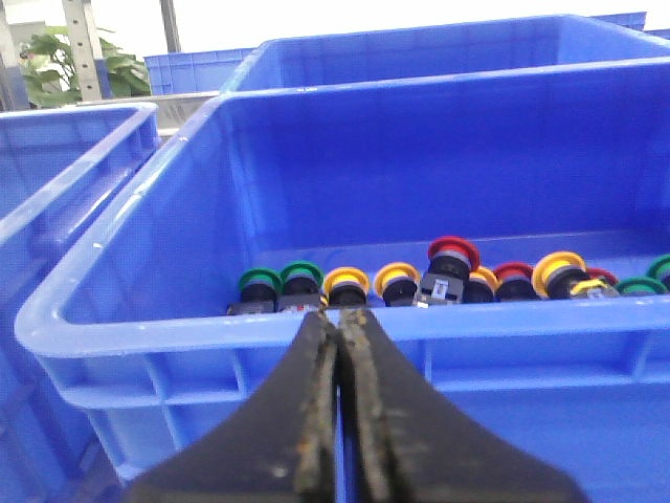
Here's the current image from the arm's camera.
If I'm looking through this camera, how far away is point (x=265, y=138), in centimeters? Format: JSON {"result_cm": 45.3}
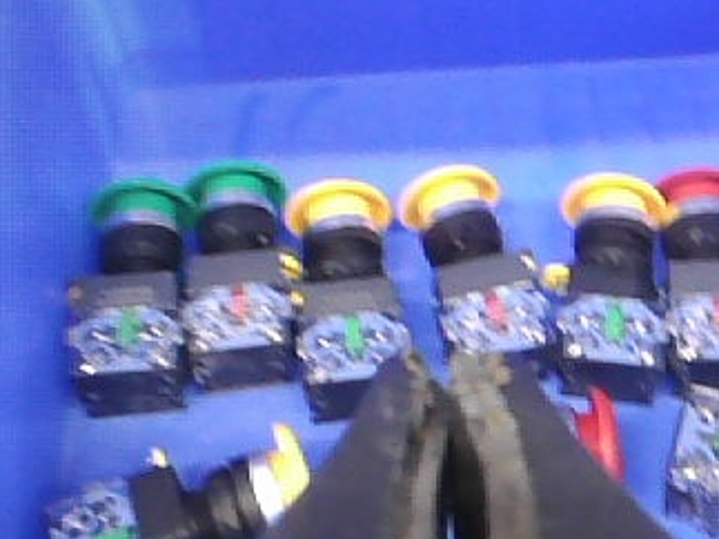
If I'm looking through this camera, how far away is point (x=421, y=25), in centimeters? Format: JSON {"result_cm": 44.3}
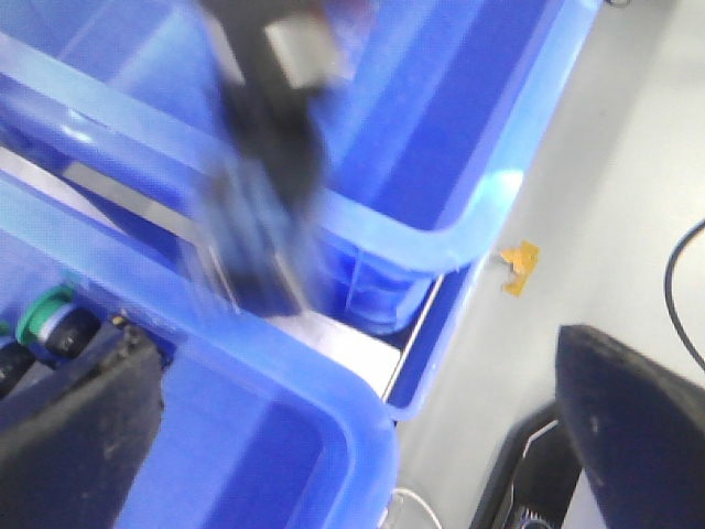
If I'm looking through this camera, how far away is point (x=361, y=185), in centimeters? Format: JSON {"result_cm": 40.1}
